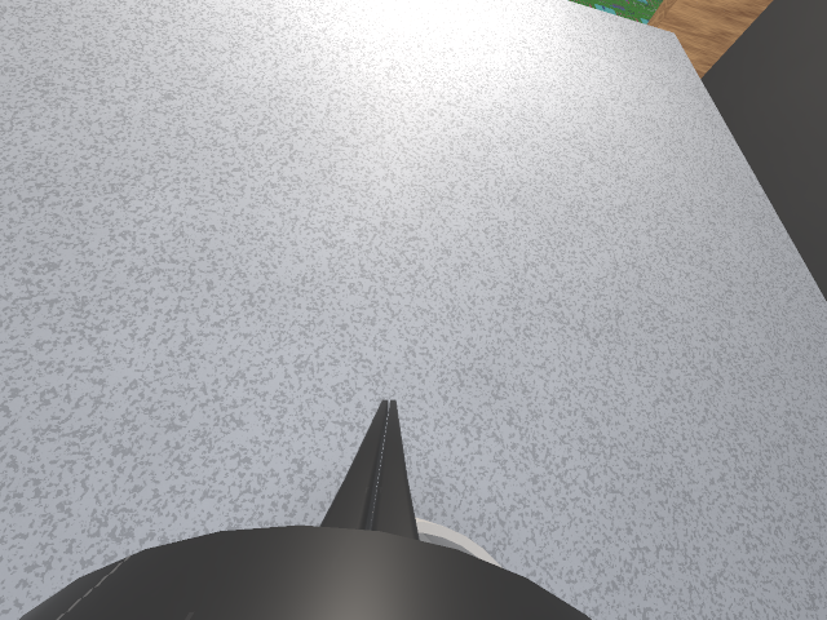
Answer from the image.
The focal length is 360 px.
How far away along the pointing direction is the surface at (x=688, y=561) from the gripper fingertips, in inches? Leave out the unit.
1.5

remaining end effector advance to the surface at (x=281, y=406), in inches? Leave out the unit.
1.6

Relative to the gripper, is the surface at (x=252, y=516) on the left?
yes

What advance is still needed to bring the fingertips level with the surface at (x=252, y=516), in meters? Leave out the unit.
0.010

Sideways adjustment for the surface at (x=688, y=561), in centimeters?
16.6 to the right

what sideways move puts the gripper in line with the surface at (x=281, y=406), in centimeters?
6.1 to the left

